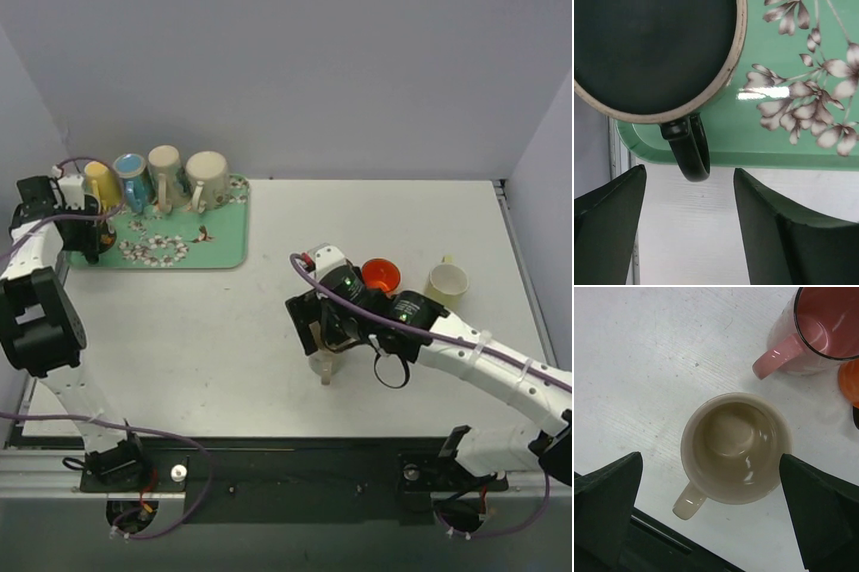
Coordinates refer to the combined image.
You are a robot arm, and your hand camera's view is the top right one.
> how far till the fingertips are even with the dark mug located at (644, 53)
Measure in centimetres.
~3.1 centimetres
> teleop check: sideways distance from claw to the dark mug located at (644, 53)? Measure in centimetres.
Left: 2.2 centimetres
